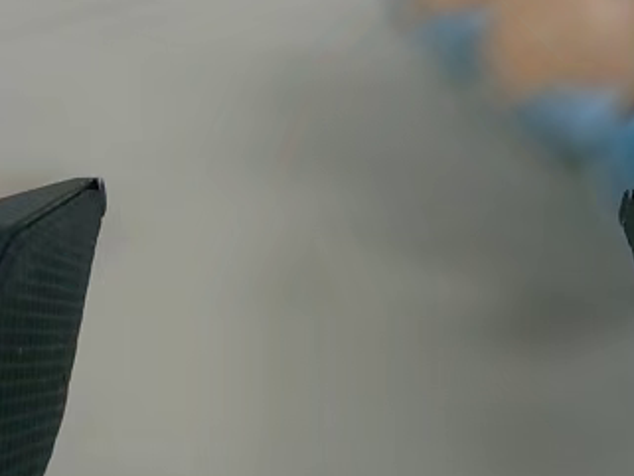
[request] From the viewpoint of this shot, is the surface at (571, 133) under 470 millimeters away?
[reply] yes
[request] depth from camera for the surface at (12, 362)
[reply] 73 millimeters
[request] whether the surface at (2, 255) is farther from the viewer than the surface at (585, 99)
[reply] no
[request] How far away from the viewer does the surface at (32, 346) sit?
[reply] 78 millimeters
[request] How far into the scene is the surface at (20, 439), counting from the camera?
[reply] 75 millimeters
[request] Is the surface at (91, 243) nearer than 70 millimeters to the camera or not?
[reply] no
